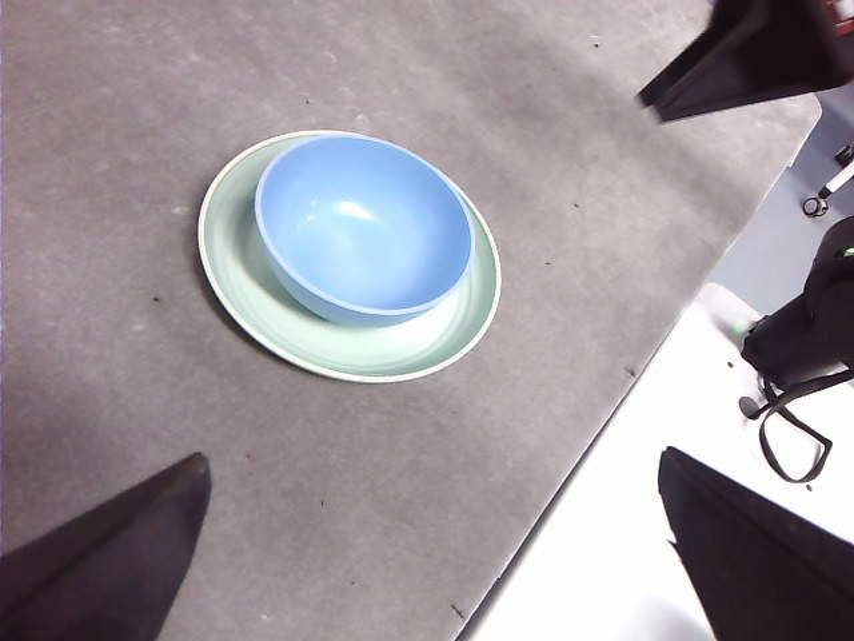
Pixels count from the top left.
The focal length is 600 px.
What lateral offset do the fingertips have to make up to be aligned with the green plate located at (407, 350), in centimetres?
2.0 centimetres left

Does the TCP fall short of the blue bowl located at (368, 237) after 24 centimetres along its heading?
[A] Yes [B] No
A

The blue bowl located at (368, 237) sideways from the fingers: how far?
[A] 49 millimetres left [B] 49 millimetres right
A

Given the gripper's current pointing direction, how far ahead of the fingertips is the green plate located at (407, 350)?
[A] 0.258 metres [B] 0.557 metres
A

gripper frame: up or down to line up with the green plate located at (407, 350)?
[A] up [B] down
B

